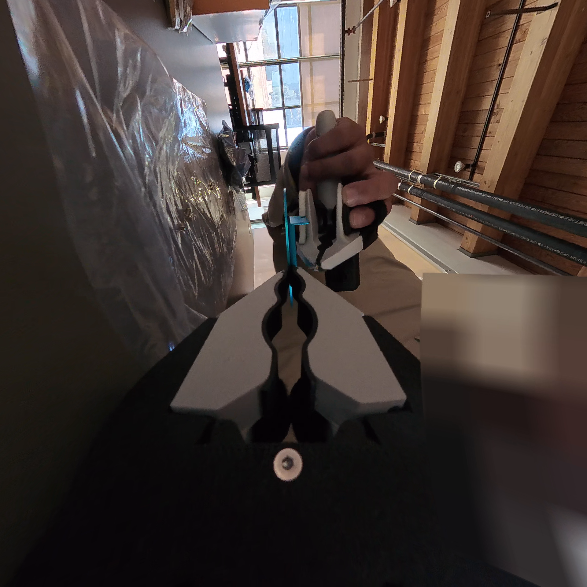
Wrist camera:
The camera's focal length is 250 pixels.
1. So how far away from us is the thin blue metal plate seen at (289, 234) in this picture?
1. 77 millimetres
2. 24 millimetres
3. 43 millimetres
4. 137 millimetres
4.
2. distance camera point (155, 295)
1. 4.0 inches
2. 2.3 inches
1.
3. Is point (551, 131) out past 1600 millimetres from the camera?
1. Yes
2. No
1.
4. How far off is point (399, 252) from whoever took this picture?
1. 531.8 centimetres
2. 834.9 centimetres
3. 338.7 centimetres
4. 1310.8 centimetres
3.
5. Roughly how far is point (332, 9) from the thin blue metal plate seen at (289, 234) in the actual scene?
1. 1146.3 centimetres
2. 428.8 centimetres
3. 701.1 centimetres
3.
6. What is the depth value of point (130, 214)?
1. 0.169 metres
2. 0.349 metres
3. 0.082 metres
3.
